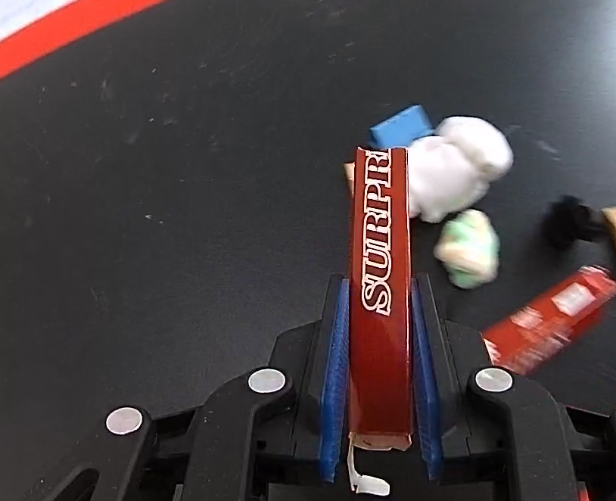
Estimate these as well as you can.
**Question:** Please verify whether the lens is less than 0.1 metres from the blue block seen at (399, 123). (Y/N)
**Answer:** N

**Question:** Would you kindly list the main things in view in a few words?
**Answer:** Gripper, red boxes or packets, blue block, white soft object, pale green-and-cream lump, small black object

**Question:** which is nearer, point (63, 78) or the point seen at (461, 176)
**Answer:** point seen at (461, 176)

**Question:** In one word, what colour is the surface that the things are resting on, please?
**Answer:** Black

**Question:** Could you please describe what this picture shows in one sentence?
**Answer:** A black gripper with blue pads holds a narrow red box with white-outlined lettering above a dark surface, where several small objects are scattered.

